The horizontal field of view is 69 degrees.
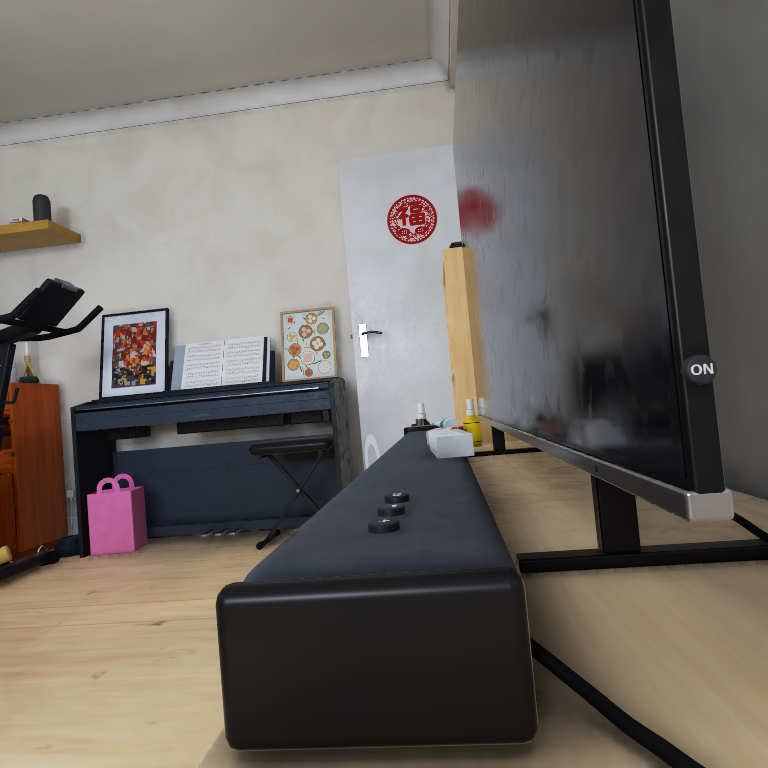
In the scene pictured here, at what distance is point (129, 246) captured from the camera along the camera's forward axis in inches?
127.04

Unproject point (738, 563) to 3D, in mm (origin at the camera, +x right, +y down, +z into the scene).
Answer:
(240, 122, 377)

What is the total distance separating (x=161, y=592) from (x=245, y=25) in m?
2.54

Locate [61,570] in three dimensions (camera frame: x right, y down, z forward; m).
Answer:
(-1.496, 0.865, 2.580)

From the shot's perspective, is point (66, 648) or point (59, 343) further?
point (59, 343)

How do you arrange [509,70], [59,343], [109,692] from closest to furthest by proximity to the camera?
[509,70] < [109,692] < [59,343]

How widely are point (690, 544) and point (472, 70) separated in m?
0.71

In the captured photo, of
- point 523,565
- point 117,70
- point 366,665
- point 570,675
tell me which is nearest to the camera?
point 366,665

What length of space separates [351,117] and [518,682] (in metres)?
3.33

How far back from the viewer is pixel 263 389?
2739 millimetres

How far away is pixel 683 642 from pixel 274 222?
3.15 metres

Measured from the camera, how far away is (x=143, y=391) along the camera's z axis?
3.09m

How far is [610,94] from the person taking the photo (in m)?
0.25

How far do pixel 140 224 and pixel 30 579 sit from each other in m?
1.95

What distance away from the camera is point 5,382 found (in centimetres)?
254.5

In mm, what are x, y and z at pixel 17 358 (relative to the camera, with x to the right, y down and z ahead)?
(-2160, -150, 3278)

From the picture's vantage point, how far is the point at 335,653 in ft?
0.66

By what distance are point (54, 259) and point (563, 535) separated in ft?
11.78

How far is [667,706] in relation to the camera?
0.715 ft

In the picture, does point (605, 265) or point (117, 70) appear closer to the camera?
point (605, 265)

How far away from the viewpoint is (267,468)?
3032 mm

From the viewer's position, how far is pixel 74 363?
3239 millimetres

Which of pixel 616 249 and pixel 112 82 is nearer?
pixel 616 249
